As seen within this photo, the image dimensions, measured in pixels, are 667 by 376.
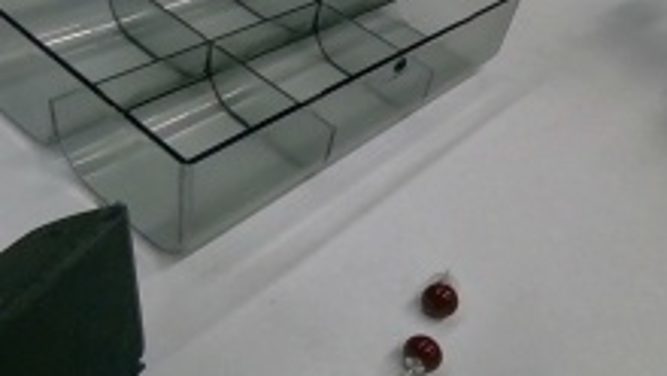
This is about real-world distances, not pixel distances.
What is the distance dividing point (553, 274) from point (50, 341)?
189mm

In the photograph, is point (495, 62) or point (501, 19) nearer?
point (501, 19)

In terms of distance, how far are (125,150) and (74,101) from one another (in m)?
0.022

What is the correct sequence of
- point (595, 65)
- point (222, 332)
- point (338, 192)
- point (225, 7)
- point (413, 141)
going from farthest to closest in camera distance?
point (595, 65)
point (225, 7)
point (413, 141)
point (338, 192)
point (222, 332)

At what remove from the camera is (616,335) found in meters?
0.210

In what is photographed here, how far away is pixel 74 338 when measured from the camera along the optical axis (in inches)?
2.87

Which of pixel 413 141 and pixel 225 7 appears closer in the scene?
pixel 413 141

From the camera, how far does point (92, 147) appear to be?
19.8cm

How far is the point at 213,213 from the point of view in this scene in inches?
7.81

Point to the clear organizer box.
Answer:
(213,50)

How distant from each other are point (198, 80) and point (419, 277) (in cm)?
11.2

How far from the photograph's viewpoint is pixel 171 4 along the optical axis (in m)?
0.298

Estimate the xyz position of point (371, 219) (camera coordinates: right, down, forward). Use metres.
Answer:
(0.014, 0.011, 0.230)

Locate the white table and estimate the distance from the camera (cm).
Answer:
(638, 277), 23.2 cm

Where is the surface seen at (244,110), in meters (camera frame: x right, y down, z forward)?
(-0.033, -0.029, 0.253)

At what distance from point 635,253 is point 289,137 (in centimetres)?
13.9

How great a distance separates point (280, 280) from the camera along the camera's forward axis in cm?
20.5

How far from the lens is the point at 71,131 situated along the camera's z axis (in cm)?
20.3

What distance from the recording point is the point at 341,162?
0.249m
